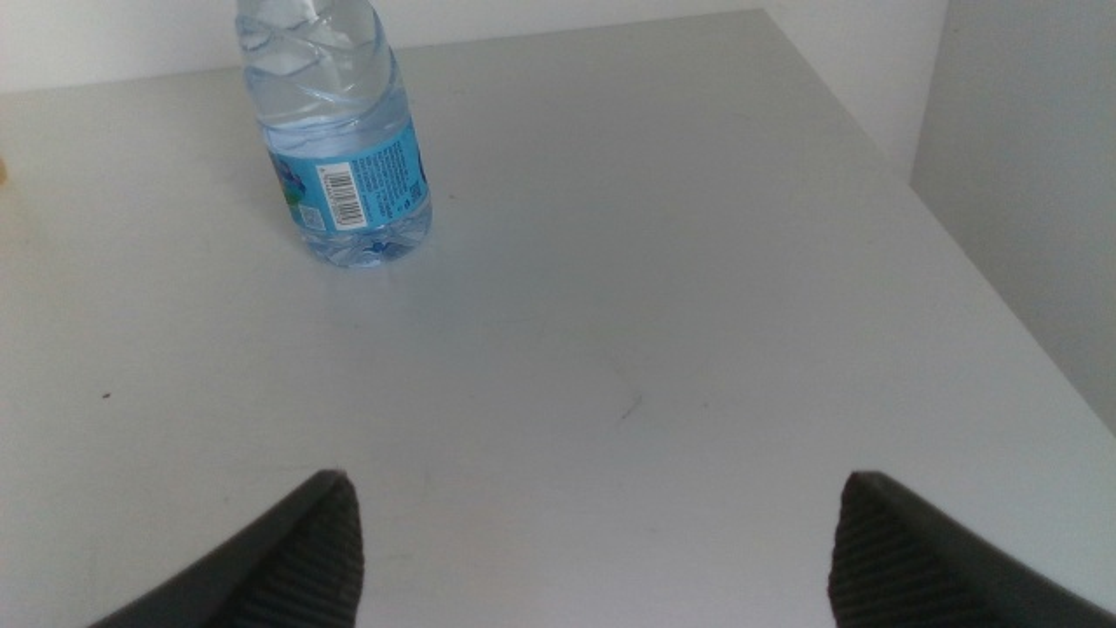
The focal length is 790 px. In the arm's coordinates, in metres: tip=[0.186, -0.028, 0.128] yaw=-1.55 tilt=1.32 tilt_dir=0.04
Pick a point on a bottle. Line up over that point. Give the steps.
Bottle: pixel (323, 84)
Spot straight below the gripper: below the image
Error right in the image ≈ -0.104 m
Error up in the image ≈ 0.244 m
Image right, in the arm's axes = (cos(yaw), sin(yaw)) = (cos(-1.55), sin(-1.55)) = (0.021, -1.000)
Image up, in the arm's axes = (-sin(yaw), cos(yaw)) = (1.000, 0.021)
Move = error right × image right + error up × image up = -0.104 × (0.021, -1.000) + 0.244 × (1.000, 0.021) = (0.242, 0.109) m
Target = tip + move = (0.186, -0.028) + (0.242, 0.109) = (0.428, 0.081) m
Length of the move = √(0.242² + 0.109²) = 0.265 m
Lined up to begin with (within 0.02 m)? 0.265 ≥ 0.02, so no
